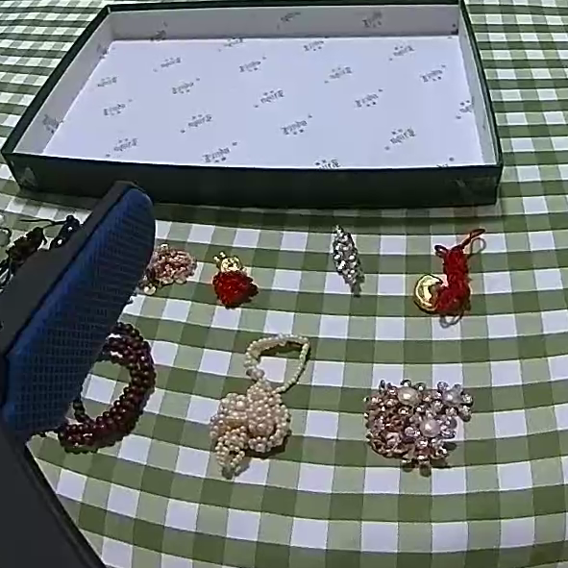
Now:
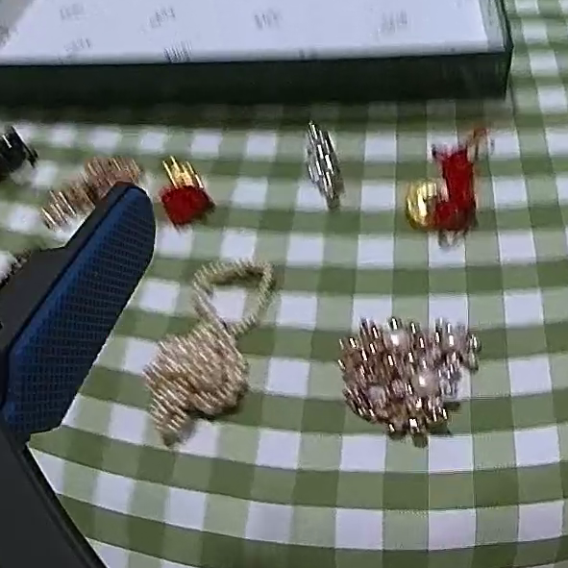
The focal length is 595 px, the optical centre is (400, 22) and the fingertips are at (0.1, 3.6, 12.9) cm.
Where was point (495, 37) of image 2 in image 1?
[488, 149]
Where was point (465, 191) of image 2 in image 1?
[461, 282]
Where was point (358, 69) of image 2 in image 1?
[373, 179]
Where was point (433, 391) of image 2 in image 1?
[436, 434]
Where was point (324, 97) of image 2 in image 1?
[344, 203]
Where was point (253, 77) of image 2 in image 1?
[284, 182]
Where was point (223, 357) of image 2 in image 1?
[273, 410]
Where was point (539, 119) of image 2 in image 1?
[523, 222]
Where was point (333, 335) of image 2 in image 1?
[358, 393]
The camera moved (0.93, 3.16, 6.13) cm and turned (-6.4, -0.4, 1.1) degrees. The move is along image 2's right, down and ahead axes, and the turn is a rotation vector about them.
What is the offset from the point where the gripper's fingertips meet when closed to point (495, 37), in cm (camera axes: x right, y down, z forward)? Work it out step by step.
Same point in image 1: (488, 149)
Lens distortion: too large to triangulate
Estimated depth ≈ 31.4 cm
Right of the camera = (x - centre x) * depth / focal length = (495 - 400) * 31.4 / 595 = 5.0 cm
Down from the camera = (y - centre y) * depth / focal length = (37 - 22) * 31.4 / 595 = 0.8 cm
Offset = (right, down, depth) - fingertips = (5.0, 0.8, 31.4) - (0.1, 3.6, 12.9) = (4.9, -2.8, 18.5) cm
Between the fingers? no
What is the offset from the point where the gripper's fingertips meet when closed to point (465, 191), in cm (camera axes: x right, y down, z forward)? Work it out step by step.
Same point in image 1: (461, 282)
Lens distortion: too large to triangulate
Estimated depth ≈ 23.6 cm
Right of the camera ≈ 2.7 cm
Down from the camera ≈ 6.9 cm
Offset = (right, down, depth) - fingertips = (2.7, 6.9, 23.6) - (0.1, 3.6, 12.9) = (2.6, 3.3, 10.7) cm
Between the fingers? no
